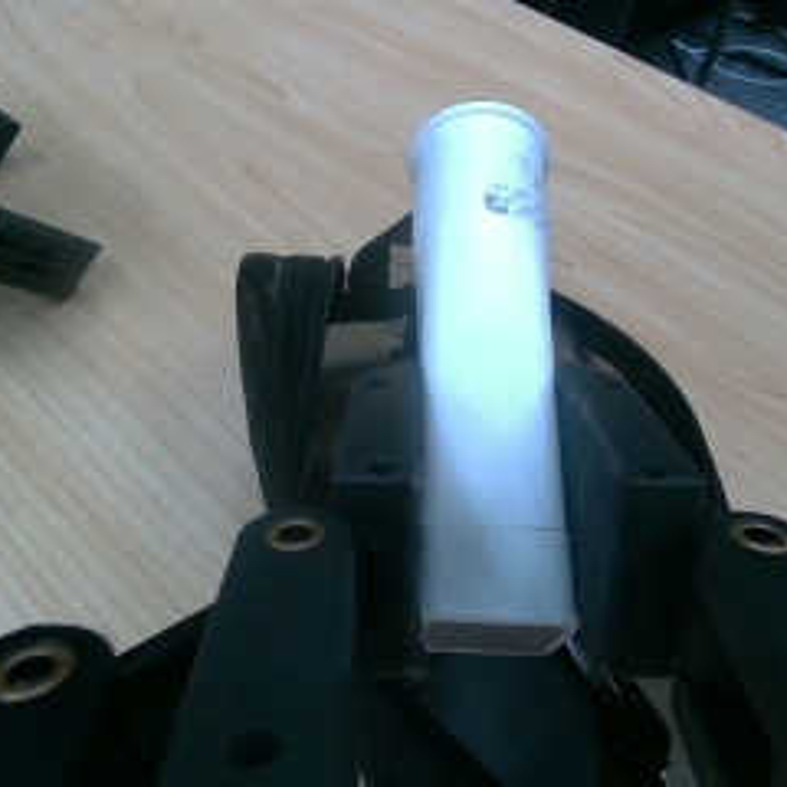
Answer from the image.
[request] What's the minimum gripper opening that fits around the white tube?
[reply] 0.019 m
